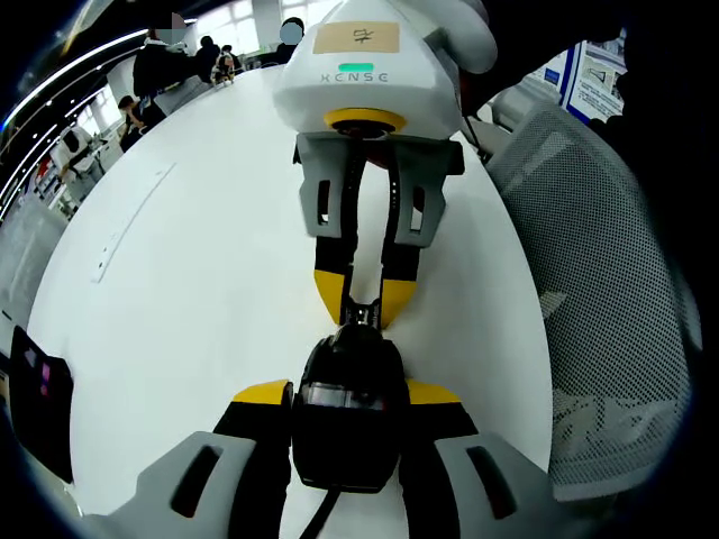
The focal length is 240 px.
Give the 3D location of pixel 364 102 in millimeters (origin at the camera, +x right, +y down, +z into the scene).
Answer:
(3, -50, 57)

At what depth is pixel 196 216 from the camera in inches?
10.40

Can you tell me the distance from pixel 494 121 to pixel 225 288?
182.7cm

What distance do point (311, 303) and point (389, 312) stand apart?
68 mm

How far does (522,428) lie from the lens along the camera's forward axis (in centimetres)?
12.7

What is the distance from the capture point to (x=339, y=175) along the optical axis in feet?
0.425

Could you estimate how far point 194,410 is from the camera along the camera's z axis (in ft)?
0.466

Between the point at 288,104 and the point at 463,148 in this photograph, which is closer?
the point at 288,104

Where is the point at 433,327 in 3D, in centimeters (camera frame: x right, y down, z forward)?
(6.4, 4.4, 18.1)

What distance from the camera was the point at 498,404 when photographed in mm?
142

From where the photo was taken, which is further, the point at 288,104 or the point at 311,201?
the point at 311,201

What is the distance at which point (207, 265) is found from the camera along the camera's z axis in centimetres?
21.9

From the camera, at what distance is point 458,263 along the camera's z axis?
0.211m

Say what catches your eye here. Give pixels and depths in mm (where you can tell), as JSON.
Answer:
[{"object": "black tape measure", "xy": [347, 412], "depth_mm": 71}, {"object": "grey mesh chair", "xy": [597, 282]}]

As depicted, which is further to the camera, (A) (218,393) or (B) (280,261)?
(B) (280,261)

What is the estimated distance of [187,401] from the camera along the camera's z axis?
145 millimetres

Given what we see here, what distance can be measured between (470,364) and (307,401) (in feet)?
0.469

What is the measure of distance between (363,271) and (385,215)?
0.074 meters
